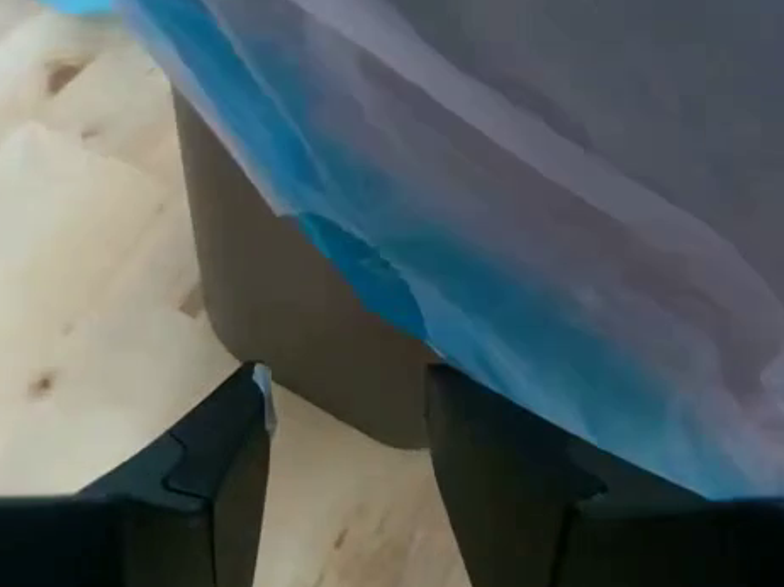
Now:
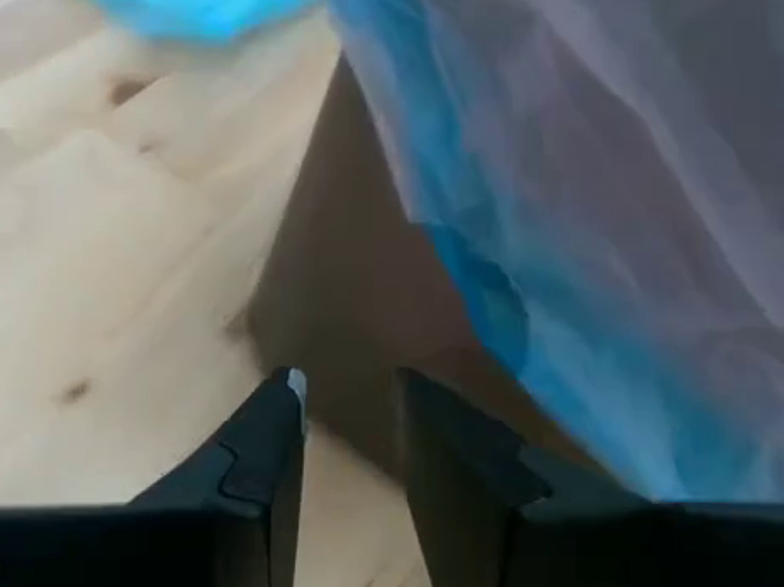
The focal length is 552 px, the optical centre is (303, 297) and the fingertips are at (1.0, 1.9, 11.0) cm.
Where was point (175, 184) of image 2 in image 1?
[121, 166]
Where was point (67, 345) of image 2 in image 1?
[34, 339]
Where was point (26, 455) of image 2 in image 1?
[7, 446]
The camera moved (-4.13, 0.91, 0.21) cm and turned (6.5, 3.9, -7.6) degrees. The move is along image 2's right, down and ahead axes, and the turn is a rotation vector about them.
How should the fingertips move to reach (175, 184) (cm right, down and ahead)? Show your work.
In image 1: (121, 166)
Lens distortion: small
With the camera's turn undone = (121, 166) rotated by (-6.5, -3.9, 7.6) degrees = (98, 203)
Parallax in x = 98 - 175 = -77 px
Pixels from centre = 98 - 303 = -205 px
Depth = (focal length · move right - pixels from centre · move ahead) / parallax = (552 · (-4.13) - (-205) · 0.21) / (-77) = (-2279.76 - (-43.05)) / (-77) = -2236.71 / (-77) = 29.0 cm
Right of the camera = (x - centre x) · depth / focal length = (175 - 303) · 29.0 / 552 = -6.7 cm
Down from the camera = (y - centre y) · depth / focal length = (184 - 297) · 29.0 / 552 = -5.9 cm
From the fingertips = (right, down, depth) - fingertips = (-6.7, -5.9, 29.0) - (1.0, 1.9, 11.0) = (-7.7, -7.8, 18.0) cm
Would closing now pinch that exact spot? no
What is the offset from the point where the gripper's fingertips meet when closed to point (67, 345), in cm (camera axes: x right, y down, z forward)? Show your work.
In image 1: (34, 339)
Lens distortion: small
With the camera's turn undone = (34, 339) rotated by (-6.5, -3.9, 7.6) degrees = (-25, 365)
Parallax in x = -25 - 67 = -92 px
Pixels from centre = -25 - 303 = -328 px
Depth = (focal length · move right - pixels from centre · move ahead) / parallax = (552 · (-4.13) - (-328) · 0.21) / (-92) = (-2279.76 - (-68.88)) / (-92) = -2210.88 / (-92) = 24.0 cm
Right of the camera = (x - centre x) · depth / focal length = (67 - 303) · 24.0 / 552 = -10.3 cm
Down from the camera = (y - centre y) · depth / focal length = (345 - 297) · 24.0 / 552 = 2.1 cm
From the fingertips = (right, down, depth) - fingertips = (-10.3, 2.1, 24.0) - (1.0, 1.9, 11.0) = (-11.3, 0.2, 13.0) cm
Would closing now pinch that exact spot? no
